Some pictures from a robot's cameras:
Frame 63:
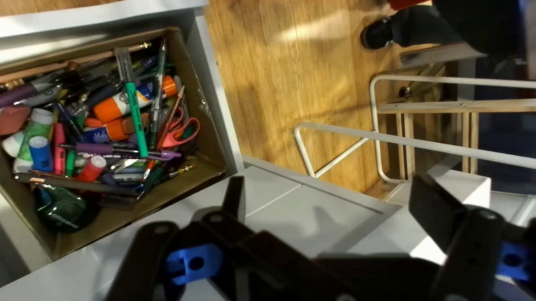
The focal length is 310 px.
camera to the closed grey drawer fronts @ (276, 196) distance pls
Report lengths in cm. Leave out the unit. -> 33.5
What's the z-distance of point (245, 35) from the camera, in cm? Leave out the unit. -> 91.2
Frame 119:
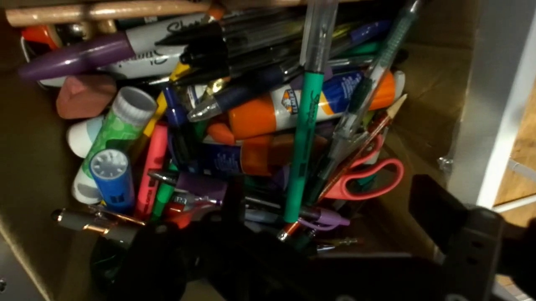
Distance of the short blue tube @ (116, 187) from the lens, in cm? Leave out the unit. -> 15.6
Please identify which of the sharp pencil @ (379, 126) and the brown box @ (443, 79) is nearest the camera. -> brown box
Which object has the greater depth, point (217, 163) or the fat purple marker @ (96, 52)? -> point (217, 163)
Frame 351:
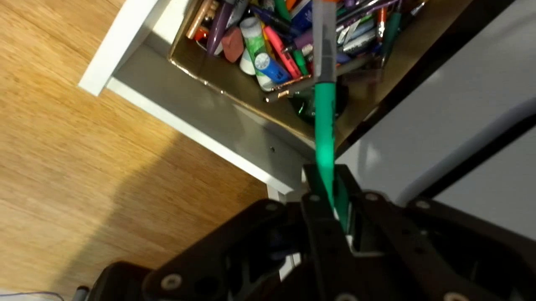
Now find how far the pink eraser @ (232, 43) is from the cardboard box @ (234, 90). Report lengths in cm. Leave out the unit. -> 4.7
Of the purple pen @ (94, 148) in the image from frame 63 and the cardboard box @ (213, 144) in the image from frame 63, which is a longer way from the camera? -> cardboard box
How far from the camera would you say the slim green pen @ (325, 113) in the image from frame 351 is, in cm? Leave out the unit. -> 15.3
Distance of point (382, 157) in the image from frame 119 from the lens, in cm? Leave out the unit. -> 22.9
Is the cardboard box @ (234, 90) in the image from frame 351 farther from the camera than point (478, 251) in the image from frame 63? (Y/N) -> Y
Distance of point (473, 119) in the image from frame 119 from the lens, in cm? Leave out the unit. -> 16.8
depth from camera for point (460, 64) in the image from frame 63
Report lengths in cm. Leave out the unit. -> 148.2
